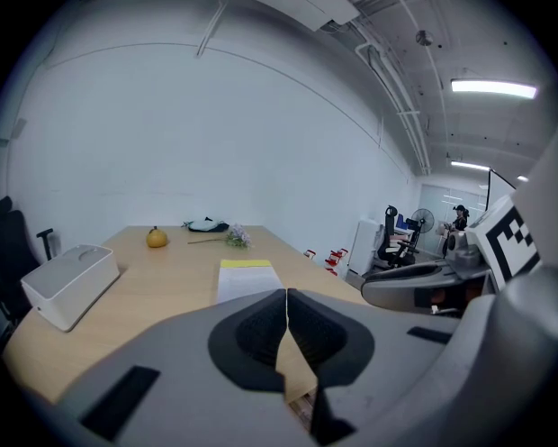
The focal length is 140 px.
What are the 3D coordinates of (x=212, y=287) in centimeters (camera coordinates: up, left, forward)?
(-18.3, 18.9, 34.6)

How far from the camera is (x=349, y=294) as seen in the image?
1.264ft

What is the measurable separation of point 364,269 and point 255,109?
2.40 metres

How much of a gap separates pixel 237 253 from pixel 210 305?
0.30 metres

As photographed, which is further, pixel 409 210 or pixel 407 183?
pixel 409 210

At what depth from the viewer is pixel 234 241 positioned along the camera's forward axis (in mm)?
645

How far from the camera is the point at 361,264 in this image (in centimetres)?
185.9

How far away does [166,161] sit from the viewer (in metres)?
0.67

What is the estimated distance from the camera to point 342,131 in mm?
1303

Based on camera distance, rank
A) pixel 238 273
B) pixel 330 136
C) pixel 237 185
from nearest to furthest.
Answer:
pixel 238 273, pixel 237 185, pixel 330 136

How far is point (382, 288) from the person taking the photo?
10.7cm

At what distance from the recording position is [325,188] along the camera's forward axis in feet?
4.50

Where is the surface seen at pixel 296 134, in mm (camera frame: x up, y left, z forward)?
(779, -149, 1061)

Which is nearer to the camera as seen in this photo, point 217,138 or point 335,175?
point 217,138

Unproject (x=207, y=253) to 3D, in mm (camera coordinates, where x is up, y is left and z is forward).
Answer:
(-127, 303, 532)

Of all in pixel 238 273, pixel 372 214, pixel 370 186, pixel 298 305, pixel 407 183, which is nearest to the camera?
pixel 298 305

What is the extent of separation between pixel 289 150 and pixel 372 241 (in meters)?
1.70

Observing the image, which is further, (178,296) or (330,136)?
(330,136)

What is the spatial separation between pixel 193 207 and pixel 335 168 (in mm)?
1407

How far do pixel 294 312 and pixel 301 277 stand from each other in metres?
0.40

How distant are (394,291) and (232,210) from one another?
1.00 metres

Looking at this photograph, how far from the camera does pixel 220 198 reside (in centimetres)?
91.1

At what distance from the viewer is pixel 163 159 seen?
65.5cm
